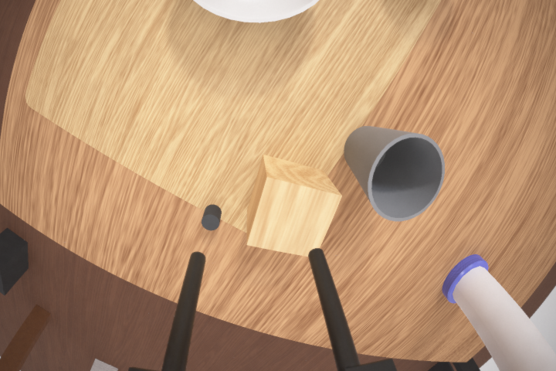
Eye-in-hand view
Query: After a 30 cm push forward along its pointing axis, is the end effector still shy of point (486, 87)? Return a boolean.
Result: false
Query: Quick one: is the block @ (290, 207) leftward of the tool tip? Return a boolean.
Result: false
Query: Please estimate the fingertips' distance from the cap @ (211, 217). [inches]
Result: roughly 5 in
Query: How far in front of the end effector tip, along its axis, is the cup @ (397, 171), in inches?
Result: roughly 4 in
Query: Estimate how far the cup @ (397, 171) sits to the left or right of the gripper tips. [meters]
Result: 0.14 m right
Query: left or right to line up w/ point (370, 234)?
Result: right
